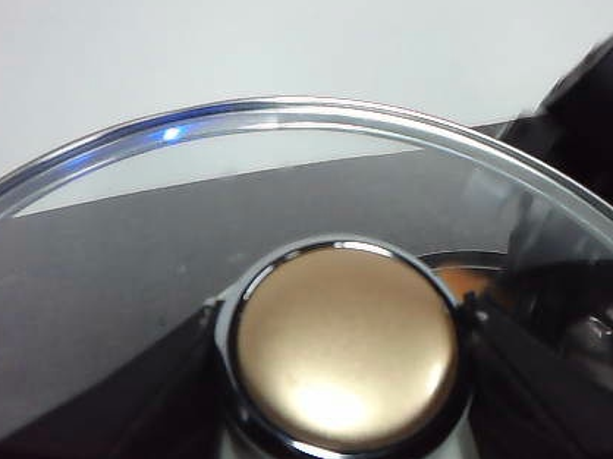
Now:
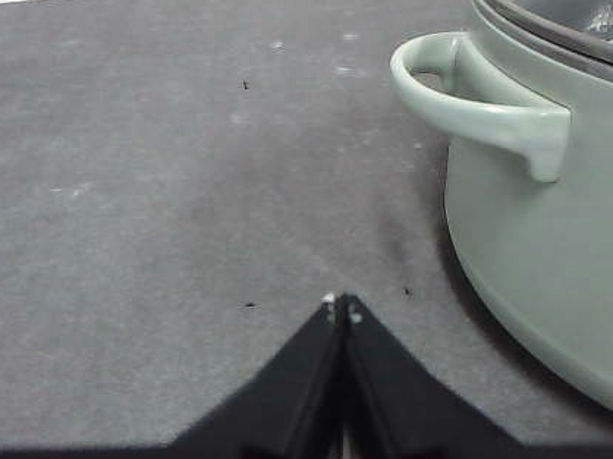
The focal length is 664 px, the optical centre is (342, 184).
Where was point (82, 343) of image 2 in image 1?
out of view
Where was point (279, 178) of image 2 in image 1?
hidden
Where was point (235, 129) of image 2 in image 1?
hidden
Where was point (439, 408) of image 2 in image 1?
on the gripper
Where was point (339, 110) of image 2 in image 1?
hidden
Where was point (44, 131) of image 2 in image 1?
[11, 388]
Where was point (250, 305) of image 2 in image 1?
out of view
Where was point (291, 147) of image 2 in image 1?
hidden
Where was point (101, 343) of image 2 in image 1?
out of view
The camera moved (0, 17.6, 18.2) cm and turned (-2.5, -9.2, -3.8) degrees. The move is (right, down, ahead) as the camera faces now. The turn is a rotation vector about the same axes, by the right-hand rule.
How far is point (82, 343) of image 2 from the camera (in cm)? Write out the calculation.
Same point in image 1: out of view, so can't triangulate
Depth by eye ≈ 29.6 cm
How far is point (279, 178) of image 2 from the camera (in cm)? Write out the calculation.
Same point in image 1: hidden, so can't triangulate
Depth by eye ≈ 40.0 cm
